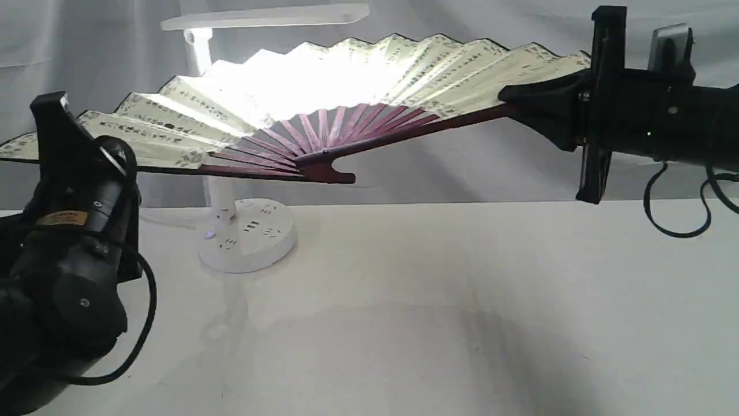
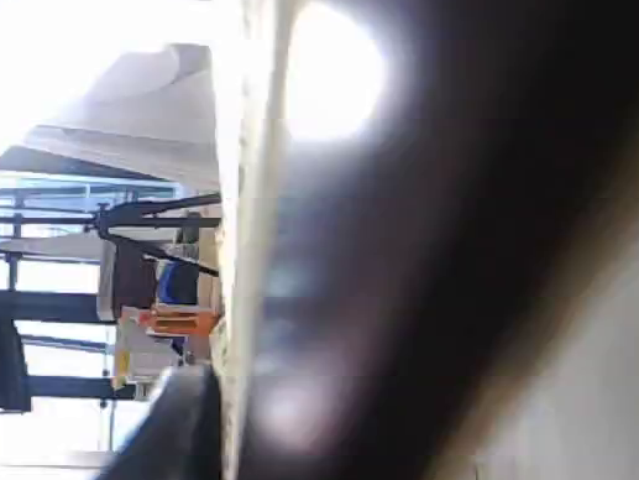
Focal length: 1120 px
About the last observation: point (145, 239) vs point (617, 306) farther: point (145, 239)
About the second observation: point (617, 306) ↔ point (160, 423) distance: 0.65 metres
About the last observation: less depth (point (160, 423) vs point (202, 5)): point (160, 423)
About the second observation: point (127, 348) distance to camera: 3.70 metres
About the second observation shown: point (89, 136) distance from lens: 3.08 metres
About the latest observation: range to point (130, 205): 2.79 metres
